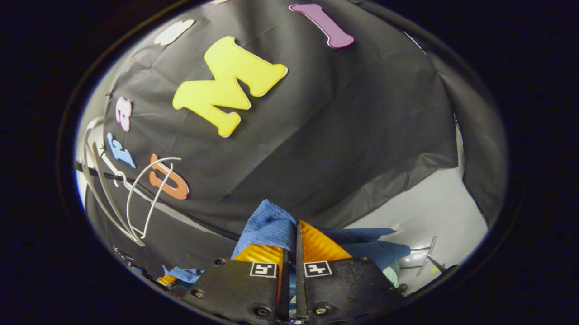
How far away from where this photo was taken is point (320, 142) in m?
0.554

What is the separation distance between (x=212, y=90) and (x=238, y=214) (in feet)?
2.473

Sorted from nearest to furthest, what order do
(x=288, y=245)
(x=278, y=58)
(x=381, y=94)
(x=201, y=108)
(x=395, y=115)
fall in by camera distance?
(x=288, y=245) < (x=278, y=58) < (x=201, y=108) < (x=381, y=94) < (x=395, y=115)

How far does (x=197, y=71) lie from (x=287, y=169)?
563 millimetres

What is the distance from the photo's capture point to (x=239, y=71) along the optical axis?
33.0 centimetres

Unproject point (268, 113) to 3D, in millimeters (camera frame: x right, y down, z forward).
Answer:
(-72, -192, 440)

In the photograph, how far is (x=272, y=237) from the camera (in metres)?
0.099

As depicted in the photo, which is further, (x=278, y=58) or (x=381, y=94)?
(x=381, y=94)

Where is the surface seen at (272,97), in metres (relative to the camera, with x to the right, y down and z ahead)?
(-0.056, -0.243, 0.406)

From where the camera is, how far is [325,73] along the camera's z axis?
37.3 cm

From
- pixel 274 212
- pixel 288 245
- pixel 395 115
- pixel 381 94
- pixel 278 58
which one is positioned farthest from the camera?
pixel 395 115

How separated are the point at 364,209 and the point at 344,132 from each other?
0.719 metres

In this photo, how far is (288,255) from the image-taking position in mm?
80

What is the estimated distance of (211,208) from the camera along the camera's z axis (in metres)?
0.740

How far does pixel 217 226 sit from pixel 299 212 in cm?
63.0

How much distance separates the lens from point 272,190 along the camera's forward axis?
68.3 centimetres

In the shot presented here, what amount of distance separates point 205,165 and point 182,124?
224 millimetres

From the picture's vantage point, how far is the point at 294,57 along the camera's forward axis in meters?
0.325

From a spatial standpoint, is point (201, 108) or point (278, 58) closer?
point (278, 58)

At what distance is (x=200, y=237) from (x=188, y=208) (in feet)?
0.802

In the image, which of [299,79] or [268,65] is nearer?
[268,65]

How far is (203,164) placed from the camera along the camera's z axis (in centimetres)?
54.0

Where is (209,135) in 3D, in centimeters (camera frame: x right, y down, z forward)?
(-29.5, -12.8, 46.0)
